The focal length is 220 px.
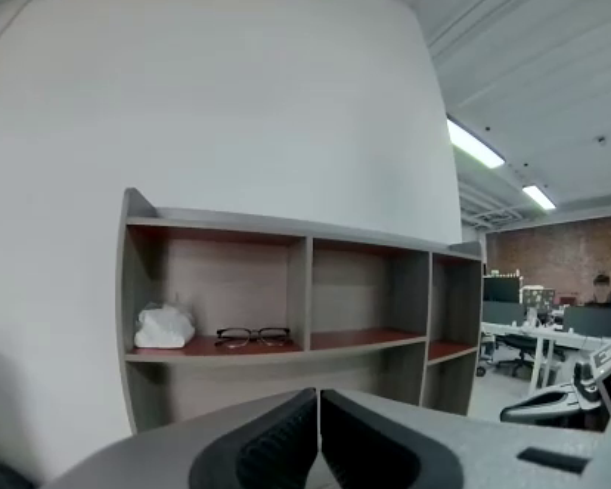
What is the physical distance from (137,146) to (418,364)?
83.5cm

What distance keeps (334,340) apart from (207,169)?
46.6cm

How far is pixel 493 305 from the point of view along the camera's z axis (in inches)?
78.19

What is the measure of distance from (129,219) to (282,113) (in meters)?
0.45

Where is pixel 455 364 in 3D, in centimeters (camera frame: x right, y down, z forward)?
(49.6, 37.7, 57.5)

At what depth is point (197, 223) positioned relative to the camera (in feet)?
1.11

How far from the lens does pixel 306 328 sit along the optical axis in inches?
14.35

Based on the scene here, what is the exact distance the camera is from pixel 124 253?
295 millimetres

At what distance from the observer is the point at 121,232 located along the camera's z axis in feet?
0.96

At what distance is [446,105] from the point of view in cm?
183.3

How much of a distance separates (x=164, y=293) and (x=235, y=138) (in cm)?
38.3

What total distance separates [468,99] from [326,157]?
6.987ft

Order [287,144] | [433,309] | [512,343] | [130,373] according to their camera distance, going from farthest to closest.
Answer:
[512,343] → [433,309] → [287,144] → [130,373]

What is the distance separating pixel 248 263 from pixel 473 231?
18.940 feet

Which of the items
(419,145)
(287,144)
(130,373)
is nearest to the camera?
(130,373)

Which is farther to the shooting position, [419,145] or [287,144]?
[419,145]

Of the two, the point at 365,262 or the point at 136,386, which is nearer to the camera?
the point at 136,386

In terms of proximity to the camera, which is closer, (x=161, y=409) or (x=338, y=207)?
(x=161, y=409)

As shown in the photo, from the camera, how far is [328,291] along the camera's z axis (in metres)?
0.53

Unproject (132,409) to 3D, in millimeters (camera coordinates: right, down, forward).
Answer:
(-288, 253, 246)

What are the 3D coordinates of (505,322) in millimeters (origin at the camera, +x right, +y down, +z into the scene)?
(2175, 763, 1805)

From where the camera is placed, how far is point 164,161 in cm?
44.9

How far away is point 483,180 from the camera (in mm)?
2984
